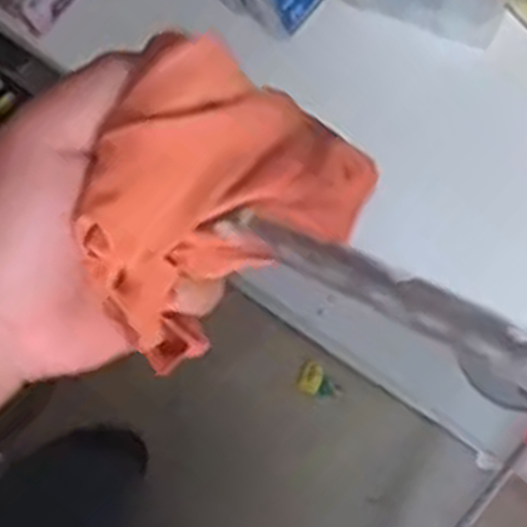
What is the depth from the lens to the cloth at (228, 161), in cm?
38.4
